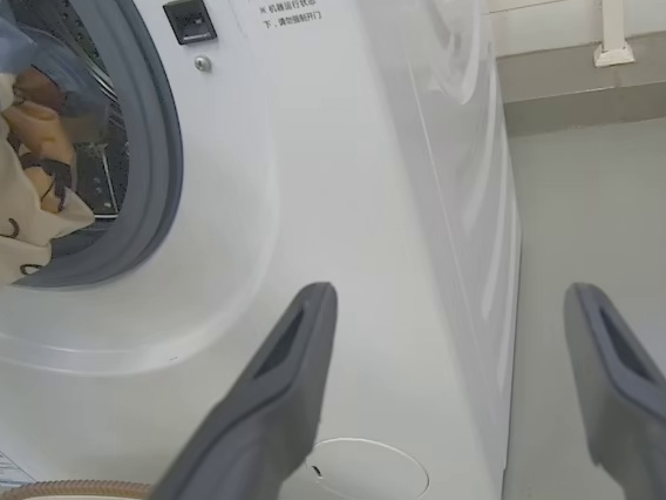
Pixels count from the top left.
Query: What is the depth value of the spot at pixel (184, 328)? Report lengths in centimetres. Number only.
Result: 44.7
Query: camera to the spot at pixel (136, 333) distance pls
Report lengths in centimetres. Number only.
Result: 47.5
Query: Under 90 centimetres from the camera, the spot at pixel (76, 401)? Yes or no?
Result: Yes
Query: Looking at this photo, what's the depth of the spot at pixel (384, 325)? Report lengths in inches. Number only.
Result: 14.4
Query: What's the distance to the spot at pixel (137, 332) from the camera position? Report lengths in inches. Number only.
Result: 18.6
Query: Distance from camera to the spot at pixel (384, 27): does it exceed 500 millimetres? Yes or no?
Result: No
